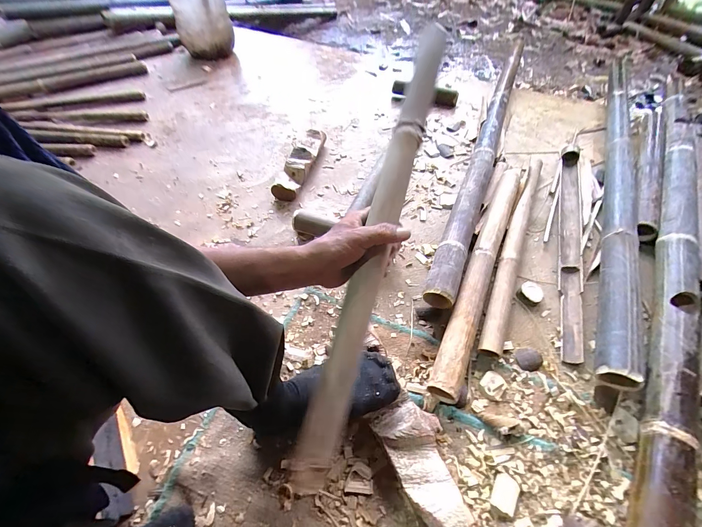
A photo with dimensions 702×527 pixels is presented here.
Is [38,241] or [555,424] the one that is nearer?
[38,241]

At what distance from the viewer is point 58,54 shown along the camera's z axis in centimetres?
124.5

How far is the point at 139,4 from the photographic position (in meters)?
1.298

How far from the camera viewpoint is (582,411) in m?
0.512

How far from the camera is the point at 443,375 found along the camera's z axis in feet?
1.634

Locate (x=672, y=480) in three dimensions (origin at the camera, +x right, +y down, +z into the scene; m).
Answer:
(0.435, 0.294, 0.404)

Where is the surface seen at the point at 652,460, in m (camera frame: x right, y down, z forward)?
(0.432, 0.283, 0.427)

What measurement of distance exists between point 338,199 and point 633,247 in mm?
677

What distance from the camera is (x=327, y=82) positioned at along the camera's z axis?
1.189 m

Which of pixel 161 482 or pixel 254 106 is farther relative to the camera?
pixel 254 106

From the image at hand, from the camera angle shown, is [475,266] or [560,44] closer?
[475,266]

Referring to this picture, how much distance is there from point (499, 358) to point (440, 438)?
7.16 inches

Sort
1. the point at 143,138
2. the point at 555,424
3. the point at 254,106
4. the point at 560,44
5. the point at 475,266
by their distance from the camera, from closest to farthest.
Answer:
the point at 555,424
the point at 475,266
the point at 143,138
the point at 254,106
the point at 560,44

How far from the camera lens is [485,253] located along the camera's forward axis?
2.123ft

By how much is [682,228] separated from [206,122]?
1358 millimetres

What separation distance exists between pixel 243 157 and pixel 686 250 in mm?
1128

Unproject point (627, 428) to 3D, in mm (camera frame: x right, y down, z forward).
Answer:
(455, 271, 491)

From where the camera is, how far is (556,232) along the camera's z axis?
2.457 feet

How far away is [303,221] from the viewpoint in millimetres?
702

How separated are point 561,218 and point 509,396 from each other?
503mm

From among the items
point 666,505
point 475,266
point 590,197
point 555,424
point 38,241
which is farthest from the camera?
point 590,197

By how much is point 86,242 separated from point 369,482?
48.7 cm

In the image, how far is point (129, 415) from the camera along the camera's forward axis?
0.510 meters
